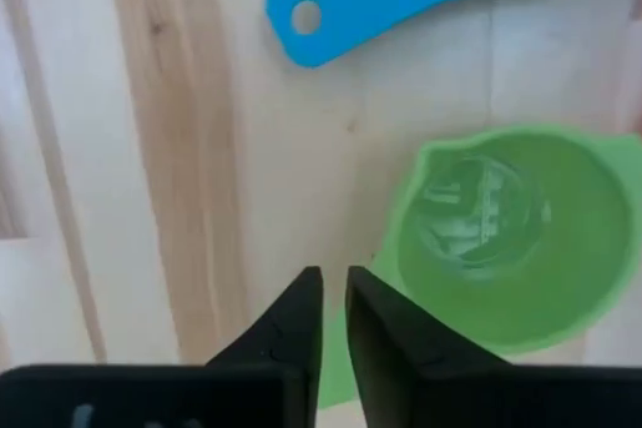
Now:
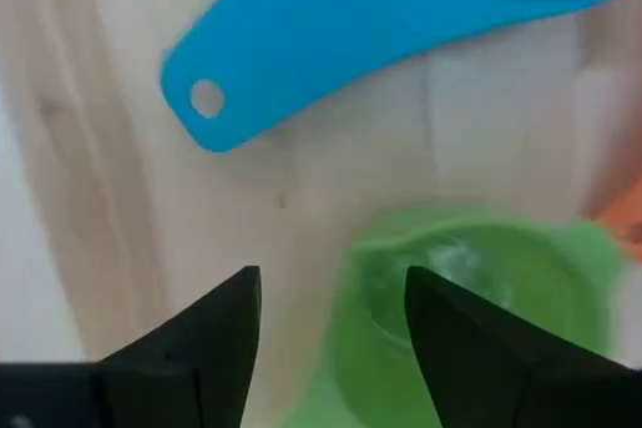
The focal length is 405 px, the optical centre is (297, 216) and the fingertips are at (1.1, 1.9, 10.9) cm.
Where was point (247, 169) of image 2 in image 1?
[323, 92]
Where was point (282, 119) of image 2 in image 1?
[369, 38]
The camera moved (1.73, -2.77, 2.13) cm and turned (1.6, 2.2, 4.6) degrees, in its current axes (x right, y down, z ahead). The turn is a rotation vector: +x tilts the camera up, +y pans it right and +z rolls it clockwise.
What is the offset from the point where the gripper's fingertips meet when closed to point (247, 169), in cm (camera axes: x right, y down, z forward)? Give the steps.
In image 1: (323, 92)
Lens distortion: small
With the camera's turn undone = (323, 92) rotated by (-1.6, -2.2, -4.6) degrees = (298, 103)
Parallax in y = 103 − 169 = -66 px
Pixels from centre = 103 − 216 = -113 px
Depth = (focal length × move down − pixels from centre × move ahead) / parallax = (405 × (-2.77) − (-113) × 2.13) / (-66) = (-1121.85 − (-240.69)) / (-66) = -881.16 / (-66) = 13.4 cm
Right of the camera = (x − centre x) × depth / focal length = (247 − 297) × 13.4 / 405 = -1.7 cm
Down from the camera = (y − centre y) × depth / focal length = (169 − 216) × 13.4 / 405 = -1.6 cm
From the fingertips = (right, down, depth) − fingertips = (-1.7, -1.6, 13.4) − (1.1, 1.9, 10.9) = (-2.8, -3.5, 2.5) cm
Is that point where the fingertips would close? no
